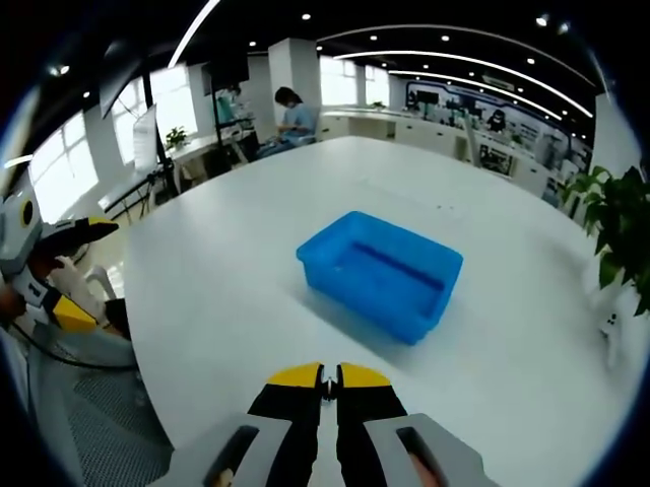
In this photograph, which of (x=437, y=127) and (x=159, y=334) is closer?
(x=159, y=334)

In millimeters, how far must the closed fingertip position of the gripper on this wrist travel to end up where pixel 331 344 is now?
89

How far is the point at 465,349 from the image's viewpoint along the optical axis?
7.38 inches

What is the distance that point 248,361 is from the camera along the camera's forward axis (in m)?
0.195

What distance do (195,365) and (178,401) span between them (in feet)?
0.166

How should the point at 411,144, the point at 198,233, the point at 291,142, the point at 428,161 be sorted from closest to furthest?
the point at 198,233
the point at 428,161
the point at 291,142
the point at 411,144

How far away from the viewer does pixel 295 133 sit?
192.7cm

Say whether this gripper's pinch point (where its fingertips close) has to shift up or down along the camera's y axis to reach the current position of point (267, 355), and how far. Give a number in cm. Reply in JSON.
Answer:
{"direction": "down", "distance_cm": 4.0}

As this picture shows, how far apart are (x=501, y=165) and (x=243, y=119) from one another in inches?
189.98

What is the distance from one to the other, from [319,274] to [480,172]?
82.1cm

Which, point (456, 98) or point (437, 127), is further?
point (456, 98)

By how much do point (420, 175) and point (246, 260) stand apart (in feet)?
1.777

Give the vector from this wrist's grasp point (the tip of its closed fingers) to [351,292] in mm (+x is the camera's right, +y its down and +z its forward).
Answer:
(20, -27, 88)

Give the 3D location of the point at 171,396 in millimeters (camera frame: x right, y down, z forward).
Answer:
(-173, 152, 151)

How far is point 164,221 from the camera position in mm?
447

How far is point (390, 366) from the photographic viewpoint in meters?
0.187

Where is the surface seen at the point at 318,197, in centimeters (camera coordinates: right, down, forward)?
(-2.0, -13.4, 45.9)

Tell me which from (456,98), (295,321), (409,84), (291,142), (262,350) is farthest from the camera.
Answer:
(409,84)

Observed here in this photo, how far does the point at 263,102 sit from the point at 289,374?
4.987 meters

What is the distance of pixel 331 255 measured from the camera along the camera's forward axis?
0.963 feet

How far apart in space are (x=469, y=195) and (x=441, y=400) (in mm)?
529

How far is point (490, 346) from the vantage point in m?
0.183

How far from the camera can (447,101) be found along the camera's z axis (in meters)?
3.636

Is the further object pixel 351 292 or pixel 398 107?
pixel 398 107

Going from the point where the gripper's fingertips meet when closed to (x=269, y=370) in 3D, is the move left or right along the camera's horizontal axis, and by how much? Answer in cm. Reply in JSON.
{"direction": "left", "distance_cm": 6.2}

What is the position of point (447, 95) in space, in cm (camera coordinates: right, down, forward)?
(295.7, -401.7, 352.5)

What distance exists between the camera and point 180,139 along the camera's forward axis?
2.116m
